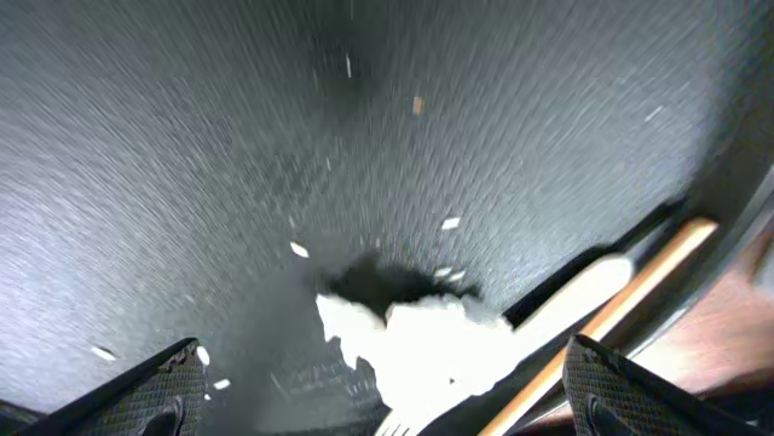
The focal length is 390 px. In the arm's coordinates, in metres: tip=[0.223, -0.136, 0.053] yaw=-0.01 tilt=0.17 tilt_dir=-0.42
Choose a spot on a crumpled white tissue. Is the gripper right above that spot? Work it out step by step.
Crumpled white tissue: at (411, 345)
Where the gripper would land: (360, 229)
Gap right in the image ≈ 0.020 m
Gap up in the image ≈ -0.054 m
Image right, in the arm's axes = (cos(yaw), sin(yaw)) = (cos(-0.01), sin(-0.01)) = (1.000, -0.010)
Image up, in the arm's axes = (-sin(yaw), cos(yaw)) = (0.010, 1.000)
Move = gap right * image right + gap up * image up = 0.020 * (1.000, -0.010) + (-0.054) * (0.010, 1.000) = (0.019, -0.054) m
Target = tip + move = (0.223, -0.136) + (0.019, -0.054) = (0.242, -0.190) m
Distance to move = sqrt(0.019^2 + (-0.054)^2) = 0.057 m
Lined up (within 0.02 m)? 0.057 >= 0.02, so no
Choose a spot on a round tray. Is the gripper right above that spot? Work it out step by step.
Round tray: at (284, 194)
Where the gripper would land: (360, 229)
Gap right in the image ≈ -0.025 m
Gap up in the image ≈ 0.018 m
Image right, in the arm's axes = (cos(yaw), sin(yaw)) = (cos(-0.01), sin(-0.01)) = (1.000, -0.010)
Image up, in the arm's axes = (-sin(yaw), cos(yaw)) = (0.010, 1.000)
Move = gap right * image right + gap up * image up = -0.025 * (1.000, -0.010) + 0.018 * (0.010, 1.000) = (-0.025, 0.018) m
Target = tip + move = (0.223, -0.136) + (-0.025, 0.018) = (0.198, -0.118) m
Distance to move = sqrt((-0.025)^2 + 0.018^2) = 0.031 m
Lined up (within 0.02 m)? 0.031 >= 0.02, so no
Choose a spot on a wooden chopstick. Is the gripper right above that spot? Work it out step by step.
Wooden chopstick: at (623, 299)
Where the gripper would land: (360, 229)
Gap right in the image ≈ 0.113 m
Gap up in the image ≈ -0.039 m
Image right, in the arm's axes = (cos(yaw), sin(yaw)) = (cos(-0.01), sin(-0.01)) = (1.000, -0.010)
Image up, in the arm's axes = (-sin(yaw), cos(yaw)) = (0.010, 1.000)
Move = gap right * image right + gap up * image up = 0.113 * (1.000, -0.010) + (-0.039) * (0.010, 1.000) = (0.113, -0.040) m
Target = tip + move = (0.223, -0.136) + (0.113, -0.040) = (0.336, -0.176) m
Distance to move = sqrt(0.113^2 + (-0.040)^2) = 0.120 m
Lined up (within 0.02 m)? 0.120 >= 0.02, so no
